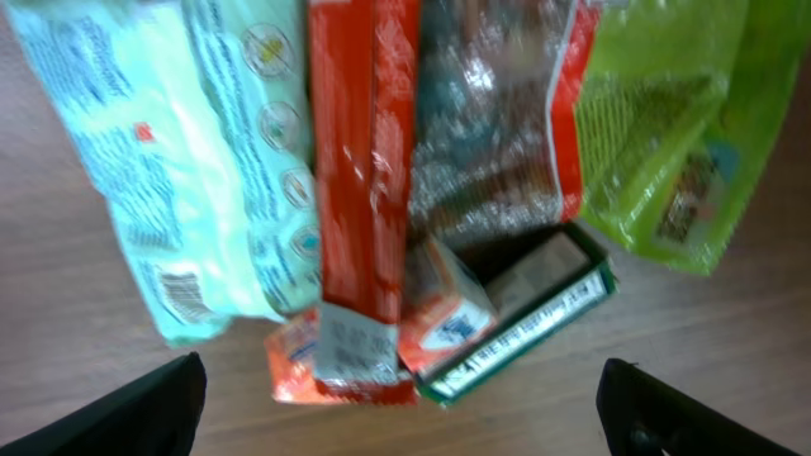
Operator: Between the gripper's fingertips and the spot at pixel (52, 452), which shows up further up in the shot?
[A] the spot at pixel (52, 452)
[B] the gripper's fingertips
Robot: B
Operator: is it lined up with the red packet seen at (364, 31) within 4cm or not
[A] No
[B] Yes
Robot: A
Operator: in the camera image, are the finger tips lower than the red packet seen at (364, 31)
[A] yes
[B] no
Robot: A
